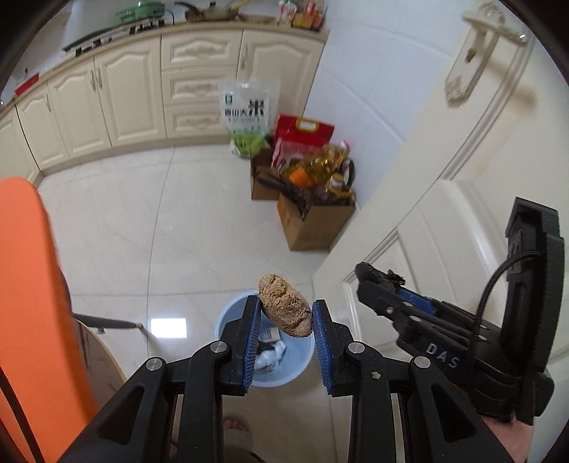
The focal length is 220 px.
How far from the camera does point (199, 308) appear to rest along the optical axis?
0.84 meters

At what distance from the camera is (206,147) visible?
1284 millimetres

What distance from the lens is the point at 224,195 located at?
3.704 feet

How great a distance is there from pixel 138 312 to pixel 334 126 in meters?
1.14

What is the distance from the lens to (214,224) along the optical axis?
3.395ft

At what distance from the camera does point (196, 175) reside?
116.0 cm

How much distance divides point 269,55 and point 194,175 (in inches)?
30.39

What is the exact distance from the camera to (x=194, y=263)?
0.93 metres

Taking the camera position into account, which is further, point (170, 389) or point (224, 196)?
point (224, 196)

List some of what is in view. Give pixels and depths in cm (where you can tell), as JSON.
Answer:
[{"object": "light blue trash bin", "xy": [299, 370]}, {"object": "orange table", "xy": [25, 285]}, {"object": "white door", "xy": [462, 178]}, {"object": "rice bag", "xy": [245, 114], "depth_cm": 104.0}]

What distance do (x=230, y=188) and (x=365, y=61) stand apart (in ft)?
2.95

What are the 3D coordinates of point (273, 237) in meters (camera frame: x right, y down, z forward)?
(-0.064, -0.049, 1.068)

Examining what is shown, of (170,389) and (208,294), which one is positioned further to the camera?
(208,294)

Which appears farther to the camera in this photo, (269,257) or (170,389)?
(269,257)

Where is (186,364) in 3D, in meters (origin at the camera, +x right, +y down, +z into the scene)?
(-0.038, 0.044, 0.072)

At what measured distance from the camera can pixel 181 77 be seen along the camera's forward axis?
83.0 cm

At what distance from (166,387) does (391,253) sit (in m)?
0.44

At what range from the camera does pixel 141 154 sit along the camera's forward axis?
1.16 meters
